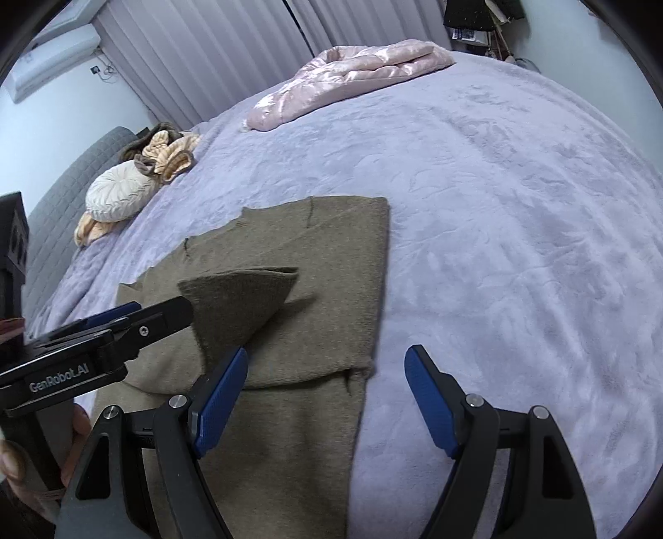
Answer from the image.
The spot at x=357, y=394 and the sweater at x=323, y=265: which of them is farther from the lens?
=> It's the sweater at x=323, y=265.
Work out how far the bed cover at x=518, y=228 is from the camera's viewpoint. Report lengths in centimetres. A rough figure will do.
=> About 16cm.
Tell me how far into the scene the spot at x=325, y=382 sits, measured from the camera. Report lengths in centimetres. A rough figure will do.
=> I'd say 15cm.
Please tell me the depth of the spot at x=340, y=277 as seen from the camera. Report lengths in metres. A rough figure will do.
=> Around 0.19m.
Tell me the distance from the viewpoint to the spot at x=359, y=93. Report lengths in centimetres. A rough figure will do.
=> It's about 47cm away.
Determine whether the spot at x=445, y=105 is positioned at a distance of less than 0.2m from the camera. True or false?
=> False
